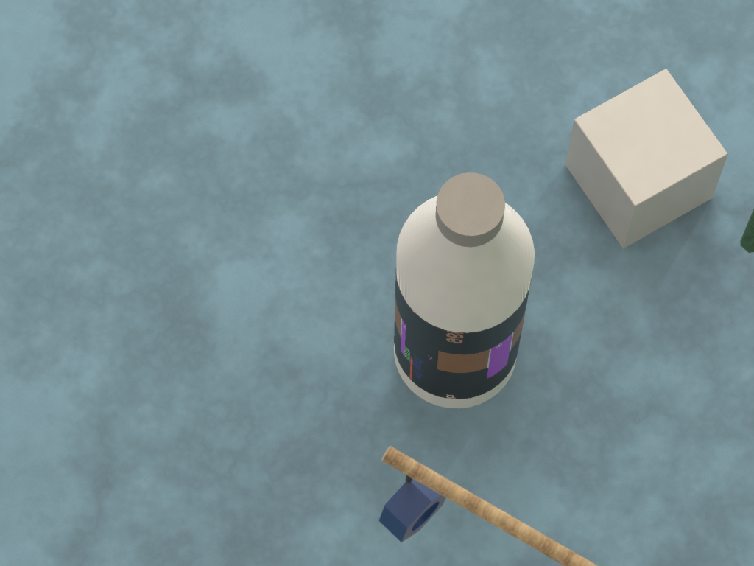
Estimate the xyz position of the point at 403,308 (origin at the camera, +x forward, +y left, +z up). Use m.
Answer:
(1.029, -0.013, -0.012)

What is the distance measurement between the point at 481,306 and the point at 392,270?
160 mm

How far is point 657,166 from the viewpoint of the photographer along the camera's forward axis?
110.4 cm

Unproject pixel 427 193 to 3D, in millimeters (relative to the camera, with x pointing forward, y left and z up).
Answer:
(1160, -27, 47)

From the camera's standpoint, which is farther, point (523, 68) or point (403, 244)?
point (523, 68)

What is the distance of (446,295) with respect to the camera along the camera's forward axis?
0.987 m

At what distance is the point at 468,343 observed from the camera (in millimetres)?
1026

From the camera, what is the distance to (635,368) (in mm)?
1125

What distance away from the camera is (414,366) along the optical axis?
1083 millimetres

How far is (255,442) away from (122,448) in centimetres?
6.8

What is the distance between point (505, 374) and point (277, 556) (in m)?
0.146

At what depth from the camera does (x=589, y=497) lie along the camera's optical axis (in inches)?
43.30

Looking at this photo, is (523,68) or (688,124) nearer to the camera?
(688,124)

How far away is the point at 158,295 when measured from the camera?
3.737 feet

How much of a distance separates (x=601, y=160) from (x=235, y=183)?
7.74 inches

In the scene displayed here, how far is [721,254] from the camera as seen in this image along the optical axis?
3.766 feet
